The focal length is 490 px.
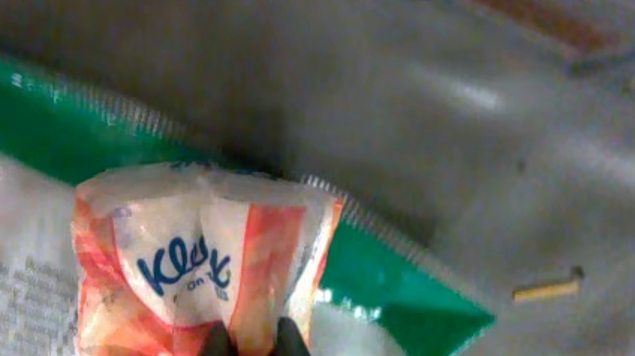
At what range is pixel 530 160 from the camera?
0.481 ft

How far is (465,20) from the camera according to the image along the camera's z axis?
13.9 cm

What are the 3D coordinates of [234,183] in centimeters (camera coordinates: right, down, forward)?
(-1.7, 0.1, 9.6)

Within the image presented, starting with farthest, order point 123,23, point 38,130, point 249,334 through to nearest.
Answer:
1. point 123,23
2. point 38,130
3. point 249,334

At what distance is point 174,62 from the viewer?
13.6cm

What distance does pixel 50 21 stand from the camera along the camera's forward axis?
12.8cm

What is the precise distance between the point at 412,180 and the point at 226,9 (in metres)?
0.072

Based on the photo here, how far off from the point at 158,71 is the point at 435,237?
0.095 metres

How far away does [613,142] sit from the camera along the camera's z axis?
0.147 m

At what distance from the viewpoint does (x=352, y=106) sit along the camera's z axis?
0.463 feet

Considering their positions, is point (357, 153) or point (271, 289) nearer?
point (271, 289)

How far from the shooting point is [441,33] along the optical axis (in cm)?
13.9

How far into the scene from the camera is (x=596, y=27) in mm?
141

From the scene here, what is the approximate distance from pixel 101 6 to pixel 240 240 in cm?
8.8

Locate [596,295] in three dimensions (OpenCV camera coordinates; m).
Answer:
(0.082, 0.035, 0.155)

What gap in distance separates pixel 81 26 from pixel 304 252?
0.306 feet

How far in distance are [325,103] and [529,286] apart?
82 mm

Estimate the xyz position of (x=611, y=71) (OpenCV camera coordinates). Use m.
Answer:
(0.080, -0.030, 0.143)

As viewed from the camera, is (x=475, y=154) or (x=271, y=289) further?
(x=475, y=154)

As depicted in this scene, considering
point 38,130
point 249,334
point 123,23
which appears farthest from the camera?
point 123,23

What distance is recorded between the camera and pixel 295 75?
0.139 metres

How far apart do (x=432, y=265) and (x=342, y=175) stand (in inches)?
1.52

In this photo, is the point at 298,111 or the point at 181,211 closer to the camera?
the point at 181,211
